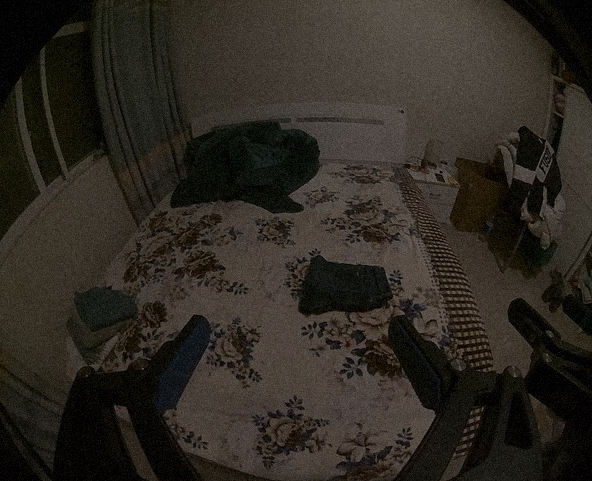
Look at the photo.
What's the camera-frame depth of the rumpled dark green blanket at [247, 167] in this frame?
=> 116.4 cm
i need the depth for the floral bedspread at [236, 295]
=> 77.8 cm
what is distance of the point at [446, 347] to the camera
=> 56.4 cm
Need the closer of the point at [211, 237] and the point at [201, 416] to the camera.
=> the point at [201, 416]
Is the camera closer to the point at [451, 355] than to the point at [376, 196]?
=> yep
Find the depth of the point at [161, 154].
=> 142.2 cm
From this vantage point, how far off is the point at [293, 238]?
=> 99.4 cm
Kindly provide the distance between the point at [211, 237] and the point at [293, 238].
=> 39.3 cm
